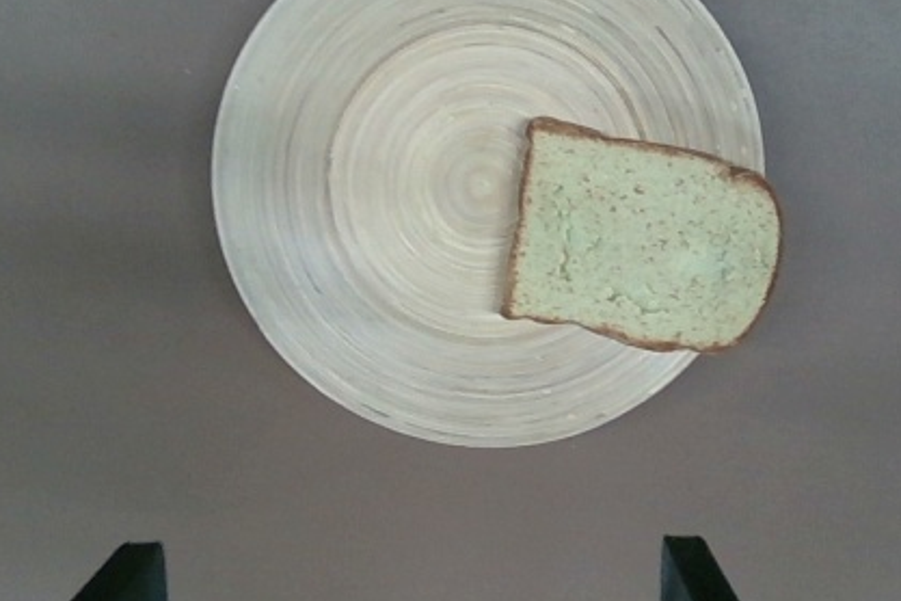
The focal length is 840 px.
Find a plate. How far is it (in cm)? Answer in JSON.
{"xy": [385, 89], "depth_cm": 47.3}
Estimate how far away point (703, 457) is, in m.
0.536
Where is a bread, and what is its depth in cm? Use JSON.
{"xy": [644, 245], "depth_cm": 45.3}
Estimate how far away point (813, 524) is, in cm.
54.3
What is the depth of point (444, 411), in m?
0.499
